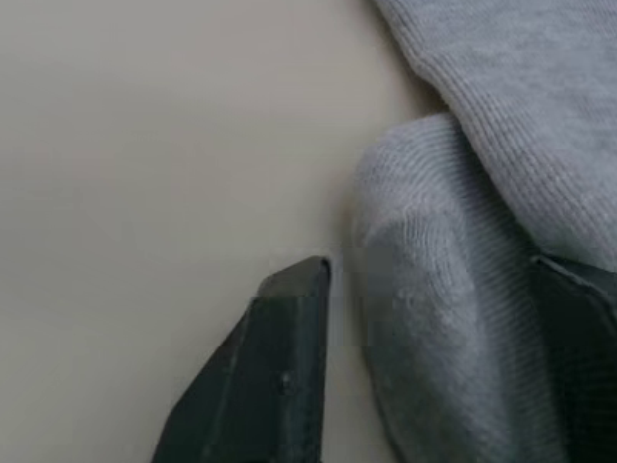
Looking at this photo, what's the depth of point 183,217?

109 mm.

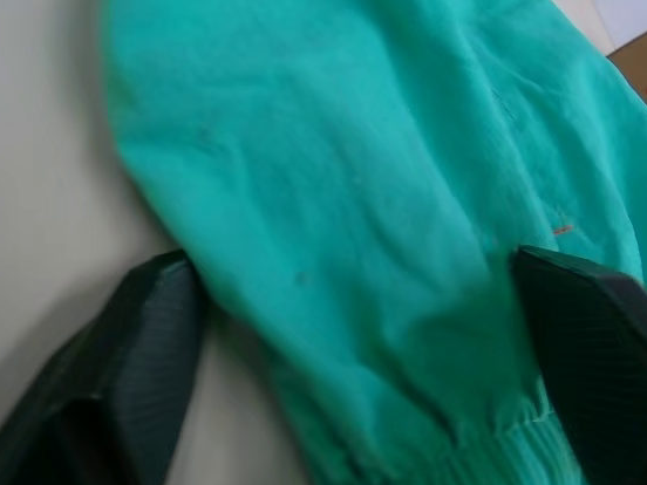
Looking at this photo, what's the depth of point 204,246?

82 mm.

